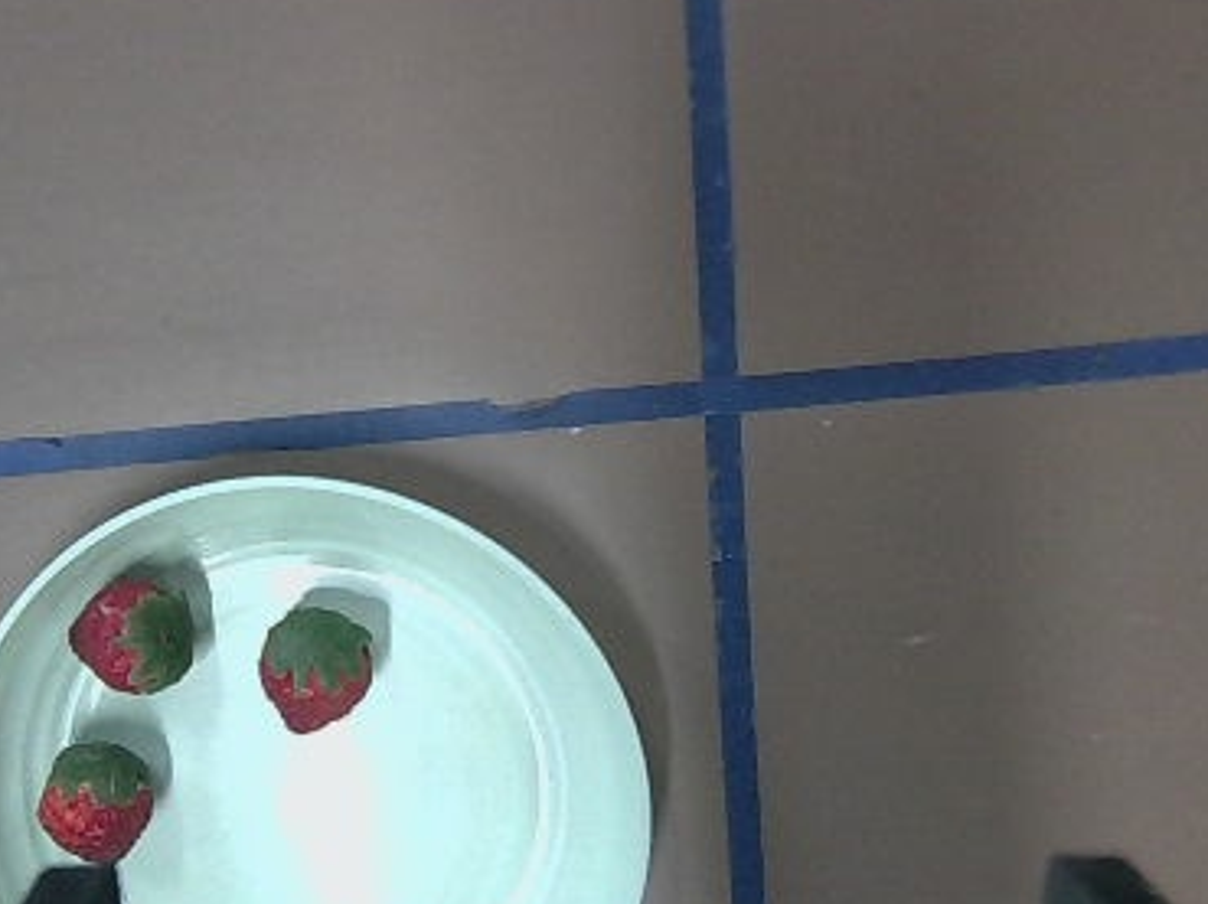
Query: Confirm or deny: the red strawberry @ column 318, row 654 is wider than 0.01 m.
Result: yes
Query: What depth would a depth sensor at the camera report for the red strawberry @ column 318, row 654 in m? No need to be exact.
Result: 0.41 m
